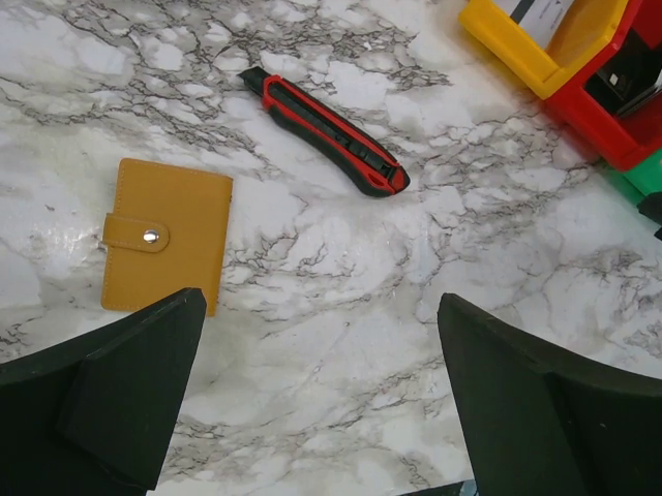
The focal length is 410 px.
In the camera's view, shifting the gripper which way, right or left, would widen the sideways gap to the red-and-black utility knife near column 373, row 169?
left
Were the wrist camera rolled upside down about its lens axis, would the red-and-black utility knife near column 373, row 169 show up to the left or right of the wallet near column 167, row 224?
left
